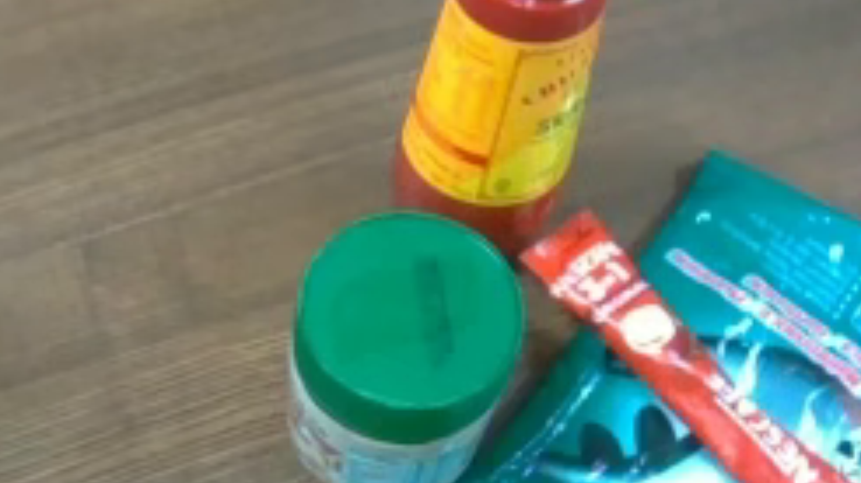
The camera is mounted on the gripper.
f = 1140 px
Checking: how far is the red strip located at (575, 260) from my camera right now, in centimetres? 40.4 cm.
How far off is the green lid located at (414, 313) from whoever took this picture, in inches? 12.9 in.
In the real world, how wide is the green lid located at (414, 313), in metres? 0.064 m.
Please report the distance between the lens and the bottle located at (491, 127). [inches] 14.1 in.
